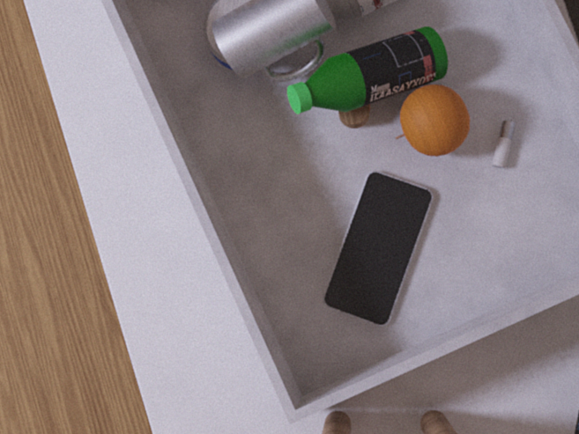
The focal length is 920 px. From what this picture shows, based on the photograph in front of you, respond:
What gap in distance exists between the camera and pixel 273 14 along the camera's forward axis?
90.4cm

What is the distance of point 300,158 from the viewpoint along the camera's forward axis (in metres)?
1.008

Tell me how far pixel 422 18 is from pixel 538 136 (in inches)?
7.06

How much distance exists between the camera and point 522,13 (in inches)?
37.99

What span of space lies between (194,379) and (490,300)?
33.0 cm

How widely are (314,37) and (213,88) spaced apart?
0.152 metres

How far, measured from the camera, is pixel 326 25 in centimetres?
90.9

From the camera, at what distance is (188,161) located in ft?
3.060

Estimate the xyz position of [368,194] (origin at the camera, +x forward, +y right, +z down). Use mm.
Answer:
(991, 86, -24)

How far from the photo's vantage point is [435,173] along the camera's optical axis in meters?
0.996

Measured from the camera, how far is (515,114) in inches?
39.18

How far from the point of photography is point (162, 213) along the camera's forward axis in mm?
1017

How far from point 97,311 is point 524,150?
1.202 m

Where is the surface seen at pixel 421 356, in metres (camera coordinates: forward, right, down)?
(0.867, 0.124, 0.131)

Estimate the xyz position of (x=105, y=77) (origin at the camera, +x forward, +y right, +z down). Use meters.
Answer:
(1.034, -0.208, -0.158)

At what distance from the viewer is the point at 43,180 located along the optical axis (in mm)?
1988
